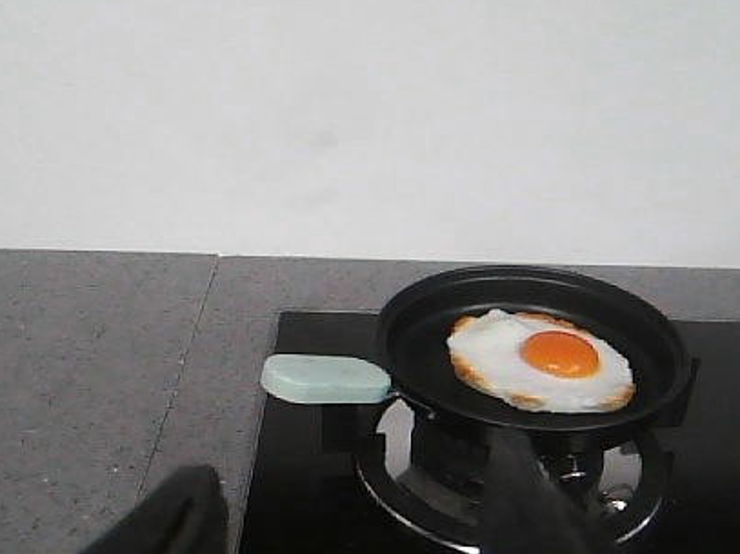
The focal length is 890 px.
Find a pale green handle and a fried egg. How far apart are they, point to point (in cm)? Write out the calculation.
Pale green handle: pixel (291, 376), depth: about 39.2 cm
Fried egg: pixel (526, 358), depth: about 48.1 cm
Gap in the image plane: about 11.9 cm
Depth gap = 48.1 - 39.2 = 8.9 cm
Straight-line distance = sqrt(gap in the image plane^2 + depth gap^2) = sqrt(11.9^2 + 8.9^2) = 14.9 cm
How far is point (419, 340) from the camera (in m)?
0.508
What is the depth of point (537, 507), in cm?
10.9
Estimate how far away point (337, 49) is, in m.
0.669
